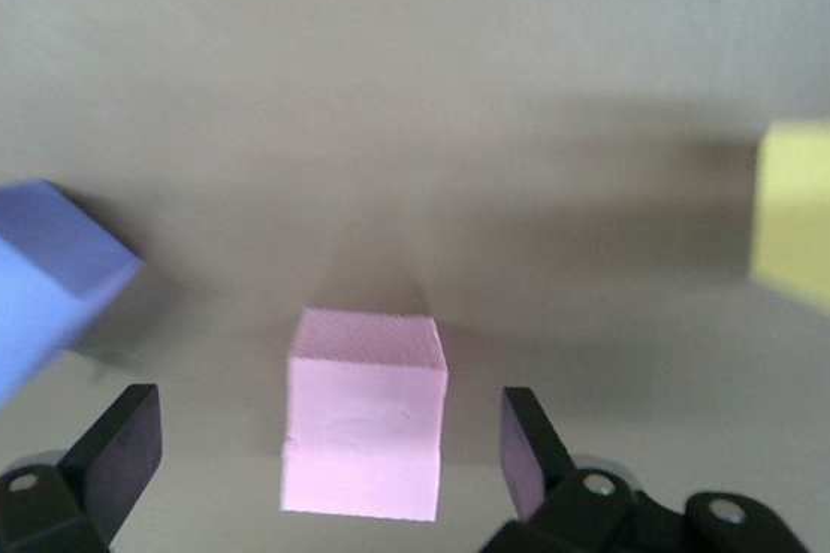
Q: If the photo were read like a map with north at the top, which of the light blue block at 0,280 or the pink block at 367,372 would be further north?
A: The light blue block.
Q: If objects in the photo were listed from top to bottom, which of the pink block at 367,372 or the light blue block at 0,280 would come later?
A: The pink block.
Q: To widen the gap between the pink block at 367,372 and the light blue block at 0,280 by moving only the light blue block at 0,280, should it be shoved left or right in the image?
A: Left.
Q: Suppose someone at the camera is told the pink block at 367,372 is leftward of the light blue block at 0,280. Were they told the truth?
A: No.
